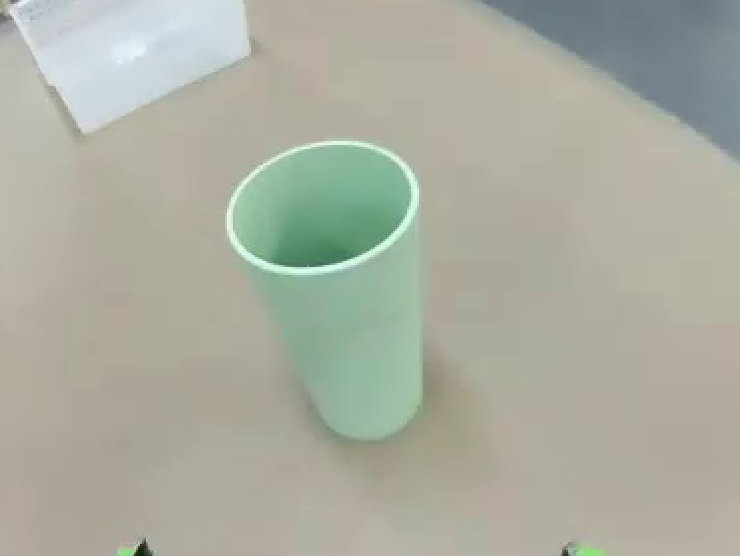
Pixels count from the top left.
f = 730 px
[request] To grasp the cup, what opening width is needed?
[reply] The cup has a width of 77mm.
[request] Which object has the greater depth, the cup or the basket?
[reply] Measured from the camera, the farther of the cup and the basket is the basket.
